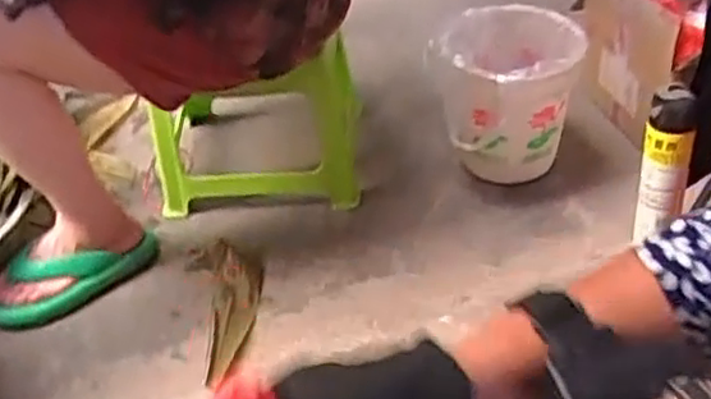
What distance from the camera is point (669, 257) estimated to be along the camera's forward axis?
0.416 meters

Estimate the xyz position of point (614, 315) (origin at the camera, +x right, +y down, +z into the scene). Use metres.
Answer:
(0.133, 0.059, 0.406)

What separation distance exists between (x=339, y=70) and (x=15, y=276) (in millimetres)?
649

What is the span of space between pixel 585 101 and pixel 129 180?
2.598ft

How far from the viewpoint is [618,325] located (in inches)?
15.82

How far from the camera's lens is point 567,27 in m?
1.293

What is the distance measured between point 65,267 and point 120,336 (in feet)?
0.467

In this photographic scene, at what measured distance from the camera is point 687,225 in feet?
1.392

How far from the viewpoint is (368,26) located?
172.6 cm

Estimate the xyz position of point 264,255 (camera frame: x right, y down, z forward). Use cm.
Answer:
(-14.4, 9.2, 131.9)

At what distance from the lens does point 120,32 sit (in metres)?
1.048

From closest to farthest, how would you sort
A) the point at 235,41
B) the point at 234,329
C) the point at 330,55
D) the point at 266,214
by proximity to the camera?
the point at 235,41 < the point at 234,329 < the point at 266,214 < the point at 330,55

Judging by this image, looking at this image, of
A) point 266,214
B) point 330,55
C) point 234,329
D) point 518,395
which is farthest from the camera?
point 330,55

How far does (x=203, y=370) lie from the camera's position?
1158mm

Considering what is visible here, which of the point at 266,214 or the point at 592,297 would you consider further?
the point at 266,214

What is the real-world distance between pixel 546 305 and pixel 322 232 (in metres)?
0.919

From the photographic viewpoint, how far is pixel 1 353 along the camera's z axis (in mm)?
1200

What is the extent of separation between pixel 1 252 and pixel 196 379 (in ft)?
1.304

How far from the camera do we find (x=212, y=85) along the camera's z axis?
1144 mm

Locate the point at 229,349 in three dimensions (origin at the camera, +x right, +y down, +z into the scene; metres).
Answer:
(-0.180, 0.218, 1.180)

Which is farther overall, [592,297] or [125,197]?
[125,197]

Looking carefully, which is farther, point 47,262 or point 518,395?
point 47,262

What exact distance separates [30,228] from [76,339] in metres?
0.320
